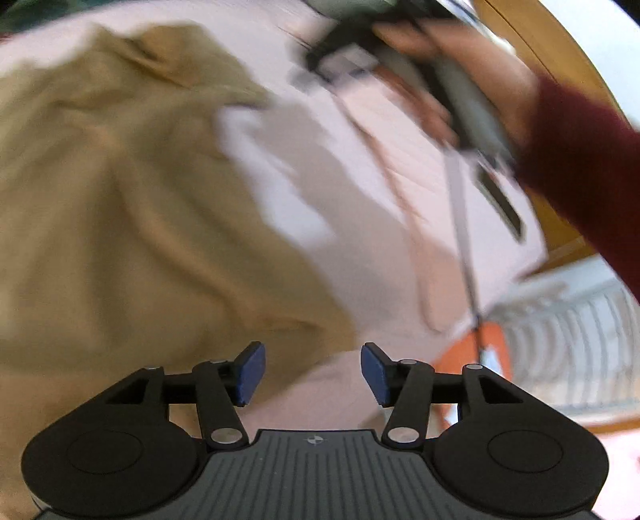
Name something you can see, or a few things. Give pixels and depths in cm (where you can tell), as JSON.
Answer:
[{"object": "pale bed sheet", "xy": [304, 192], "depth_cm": 37.6}, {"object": "khaki garment", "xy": [120, 208], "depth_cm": 25.2}, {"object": "dark red sleeve", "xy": [580, 168]}]

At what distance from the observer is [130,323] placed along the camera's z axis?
0.768ft

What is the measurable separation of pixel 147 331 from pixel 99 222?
11.9 centimetres

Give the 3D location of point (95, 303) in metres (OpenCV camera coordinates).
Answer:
(-0.204, 0.027, 0.218)

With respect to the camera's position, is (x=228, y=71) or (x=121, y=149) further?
(x=228, y=71)

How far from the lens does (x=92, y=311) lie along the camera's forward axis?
21.4 centimetres

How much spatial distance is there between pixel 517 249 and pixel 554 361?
0.518 meters

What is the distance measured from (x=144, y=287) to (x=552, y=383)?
43.89 inches

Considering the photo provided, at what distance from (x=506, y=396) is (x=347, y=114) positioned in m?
0.497

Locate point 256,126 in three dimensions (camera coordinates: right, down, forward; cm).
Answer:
(-8.6, -20.0, 37.1)

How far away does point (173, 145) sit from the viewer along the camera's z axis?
28.9cm

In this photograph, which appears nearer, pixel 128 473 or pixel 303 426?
pixel 128 473

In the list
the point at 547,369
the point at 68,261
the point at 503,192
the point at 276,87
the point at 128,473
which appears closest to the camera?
the point at 128,473

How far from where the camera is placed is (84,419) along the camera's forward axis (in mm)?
52

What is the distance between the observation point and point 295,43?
1.604 ft

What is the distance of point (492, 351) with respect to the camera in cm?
66.0

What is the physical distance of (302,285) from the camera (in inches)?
13.36

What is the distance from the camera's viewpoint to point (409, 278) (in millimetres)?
428
